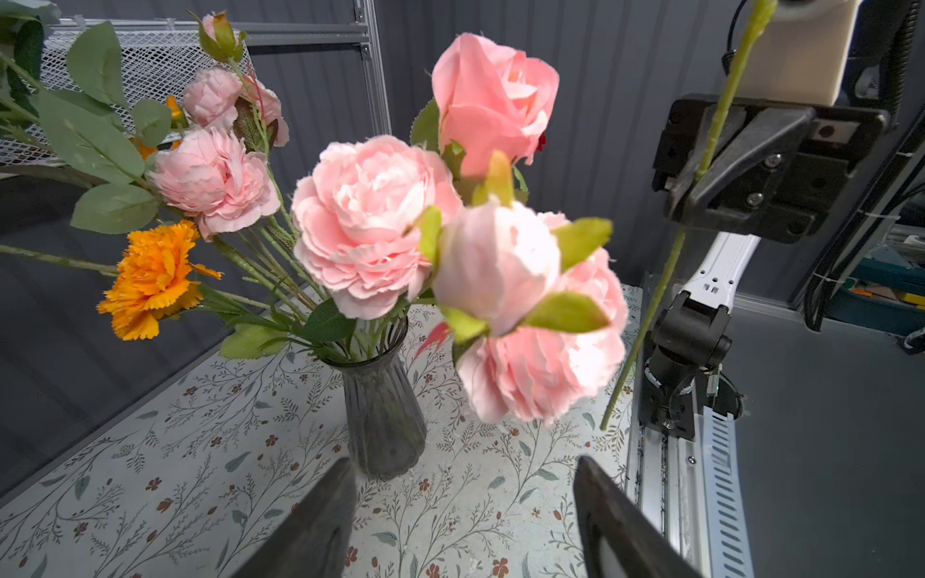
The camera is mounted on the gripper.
Suppose a cable pulls the rose at x=374, y=183 and the green leaf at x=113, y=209 toward the lens at the same speed. Does the rose at x=374, y=183 arrive first? -> yes
Suppose the lens faces south horizontally: is the green leaf more to the east or west of the image centre? -> east
To list the smoky ribbed vase ahead of the green leaf when naming things across the image from one edge to the other, which edge, left or right, do you begin at? -> right
To get farther from the smoky ribbed vase, which way should the gripper slide sideways in the camera's view, left or right? -> right
Reading the picture as a north-up map, is the smoky ribbed vase further south than the rose at x=374, y=183? -> yes
